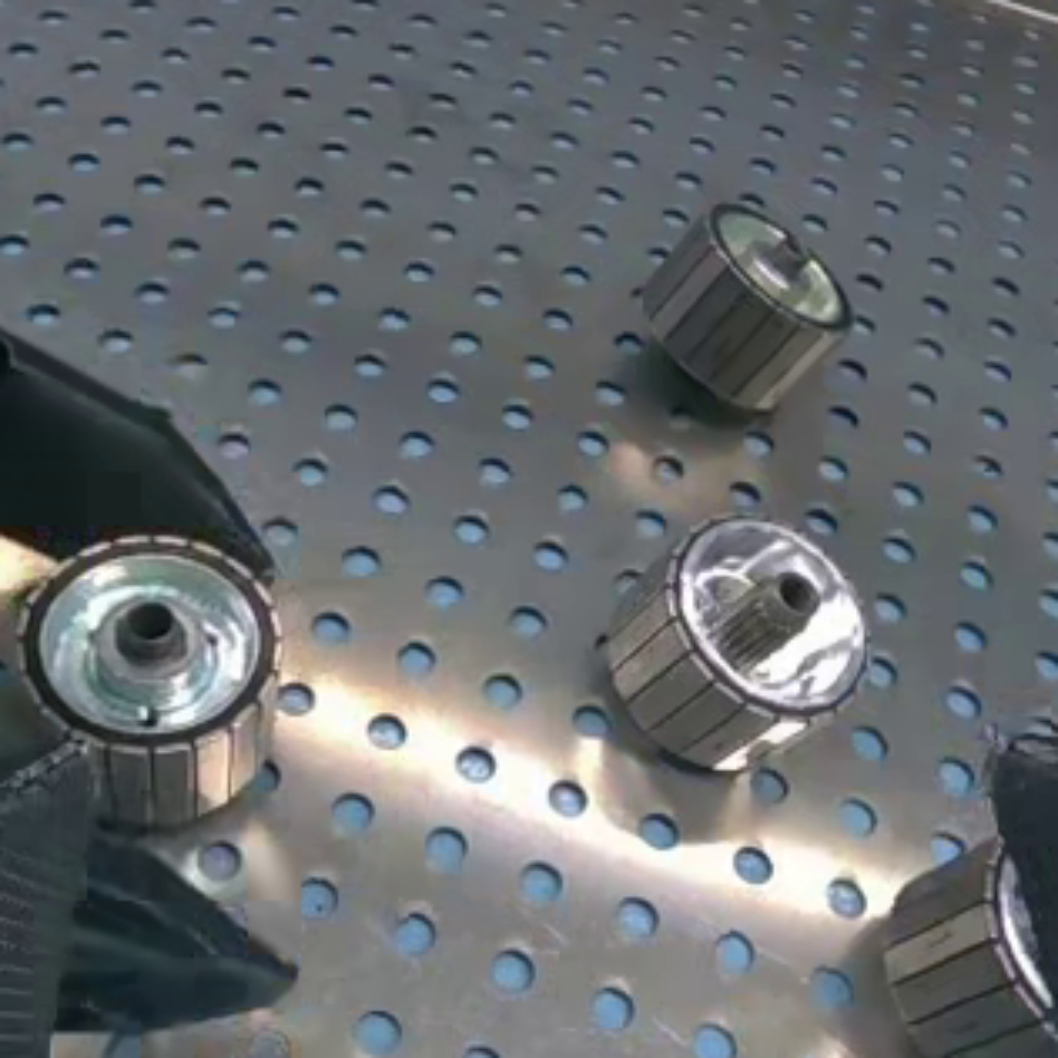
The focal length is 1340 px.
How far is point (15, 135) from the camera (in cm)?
30.0
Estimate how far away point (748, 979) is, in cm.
20.9
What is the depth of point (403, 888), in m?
0.208
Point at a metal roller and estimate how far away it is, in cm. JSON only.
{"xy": [152, 634], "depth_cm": 19.6}
